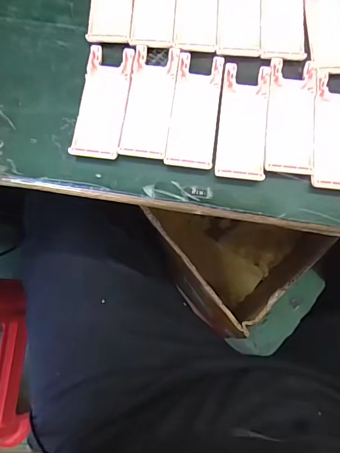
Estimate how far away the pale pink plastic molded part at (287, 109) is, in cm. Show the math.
Opposite edges: (281, 59), (276, 172)
True size ≈ 9.6 cm
Size in pixels = sqrt((281 - 276)^2 + (172 - 59)^2) = 113 px
Focal length ≈ 380 px
Distance from the camera = focal length * true size / size in pixels = 380 * 9.6 / 113 = 32.3 cm
